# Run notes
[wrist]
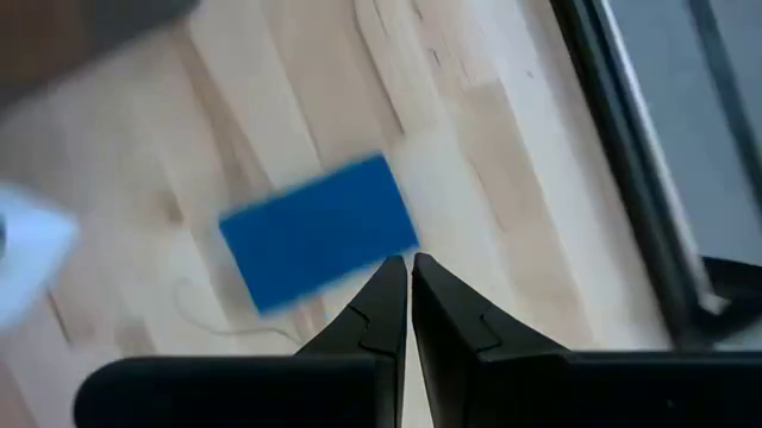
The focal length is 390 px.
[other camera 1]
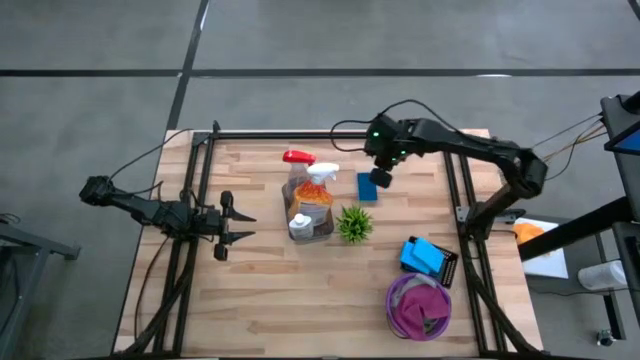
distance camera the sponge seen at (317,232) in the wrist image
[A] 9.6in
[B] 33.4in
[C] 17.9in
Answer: A
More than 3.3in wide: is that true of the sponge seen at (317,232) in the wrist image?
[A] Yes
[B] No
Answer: B
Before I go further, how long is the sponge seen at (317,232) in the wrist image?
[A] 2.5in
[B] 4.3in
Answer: B
